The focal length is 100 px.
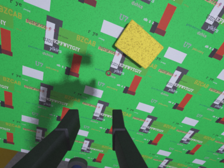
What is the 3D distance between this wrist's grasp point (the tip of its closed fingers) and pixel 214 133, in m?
0.567

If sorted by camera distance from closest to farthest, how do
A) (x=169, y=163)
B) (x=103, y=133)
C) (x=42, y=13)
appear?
1. (x=42, y=13)
2. (x=103, y=133)
3. (x=169, y=163)

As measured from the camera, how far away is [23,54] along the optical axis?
0.283 m

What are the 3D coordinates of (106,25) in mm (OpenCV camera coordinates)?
(-15, -156, 257)

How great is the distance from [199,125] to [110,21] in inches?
19.87

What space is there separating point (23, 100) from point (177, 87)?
1.747 ft

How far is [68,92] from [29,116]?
19.2 centimetres

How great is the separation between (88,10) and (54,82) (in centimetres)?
23.3

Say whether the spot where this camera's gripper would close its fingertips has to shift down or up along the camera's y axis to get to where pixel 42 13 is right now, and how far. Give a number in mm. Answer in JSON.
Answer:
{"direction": "up", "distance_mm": 215}

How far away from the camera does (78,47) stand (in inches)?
10.91

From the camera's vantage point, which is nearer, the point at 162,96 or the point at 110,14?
the point at 110,14

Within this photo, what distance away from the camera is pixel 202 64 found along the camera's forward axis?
0.298 meters

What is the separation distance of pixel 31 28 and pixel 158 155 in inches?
26.58

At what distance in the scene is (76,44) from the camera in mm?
274

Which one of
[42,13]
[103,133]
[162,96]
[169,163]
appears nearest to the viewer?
[42,13]

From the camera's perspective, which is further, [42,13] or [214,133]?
[214,133]

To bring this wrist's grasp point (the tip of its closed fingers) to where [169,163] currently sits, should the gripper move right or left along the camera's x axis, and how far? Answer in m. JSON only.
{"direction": "right", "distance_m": 0.298}

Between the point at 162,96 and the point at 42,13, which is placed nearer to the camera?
the point at 42,13

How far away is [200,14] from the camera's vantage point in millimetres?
250

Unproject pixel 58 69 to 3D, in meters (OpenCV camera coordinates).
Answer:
(-0.164, -0.045, 0.300)

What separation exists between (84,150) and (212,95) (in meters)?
0.552

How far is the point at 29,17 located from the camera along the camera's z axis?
0.819ft

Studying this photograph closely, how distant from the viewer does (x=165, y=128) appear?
0.394 metres

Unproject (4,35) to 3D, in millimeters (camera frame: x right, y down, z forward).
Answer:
(-295, -131, 265)

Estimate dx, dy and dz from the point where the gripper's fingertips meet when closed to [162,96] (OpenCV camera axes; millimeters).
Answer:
(192, 9, 240)

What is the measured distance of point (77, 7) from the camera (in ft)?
0.797

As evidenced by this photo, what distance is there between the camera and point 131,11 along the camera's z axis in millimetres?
247
